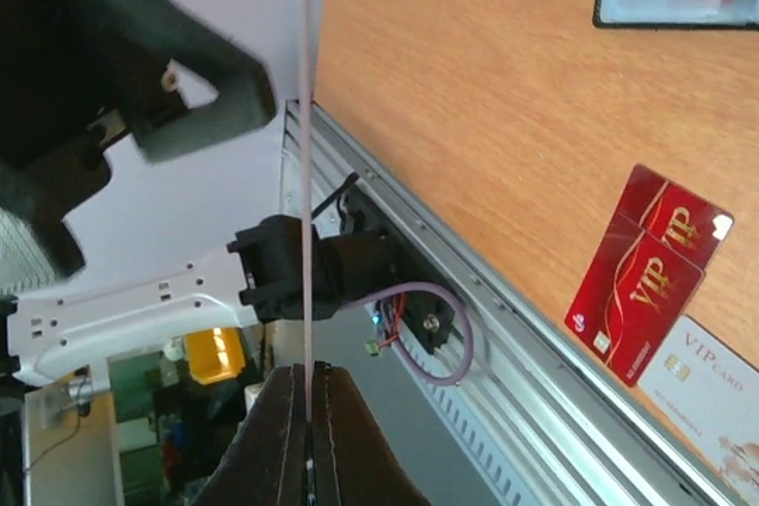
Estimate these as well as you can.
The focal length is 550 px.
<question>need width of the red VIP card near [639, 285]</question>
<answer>5.1 cm</answer>
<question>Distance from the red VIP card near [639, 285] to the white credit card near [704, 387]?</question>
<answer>5.5 cm</answer>
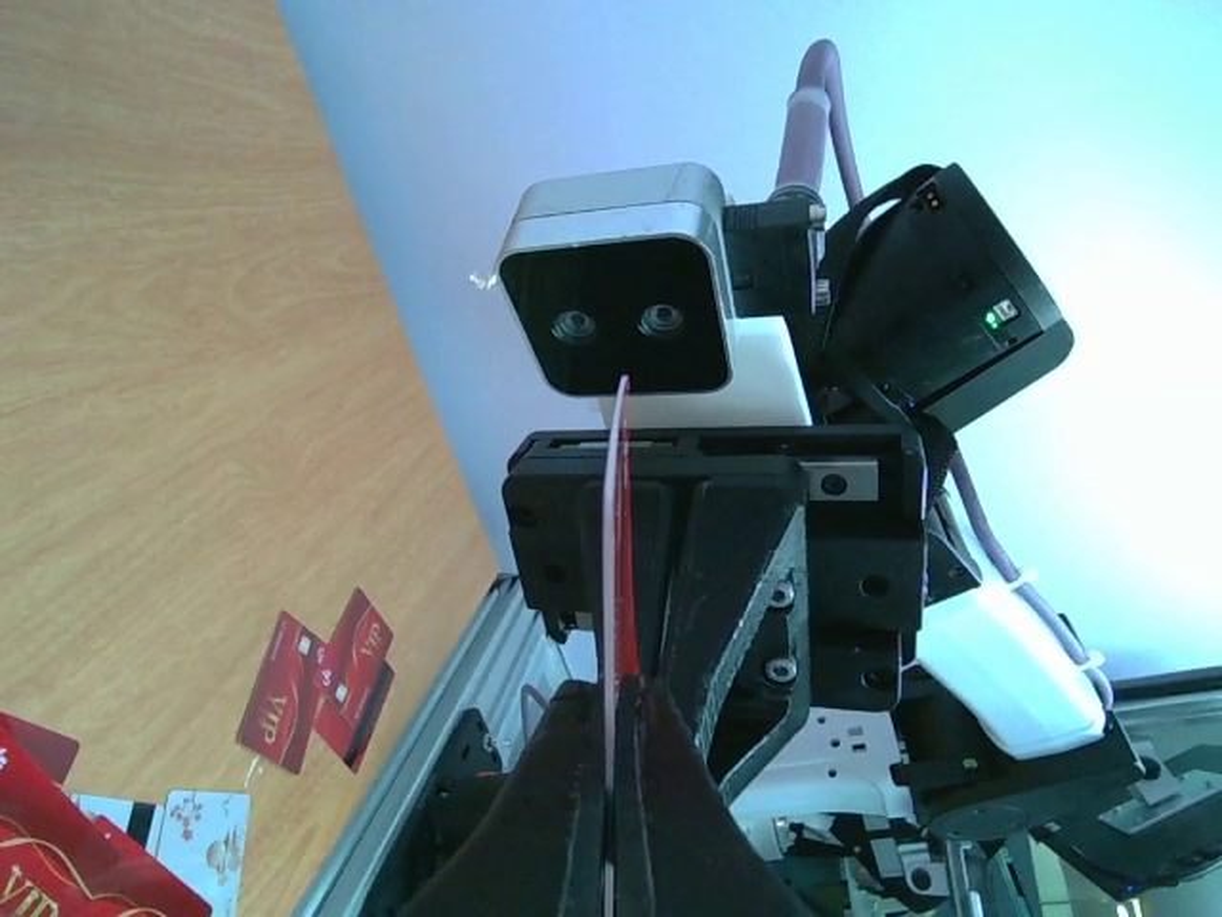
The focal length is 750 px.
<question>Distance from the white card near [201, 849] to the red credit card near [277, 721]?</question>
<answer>8.0 cm</answer>
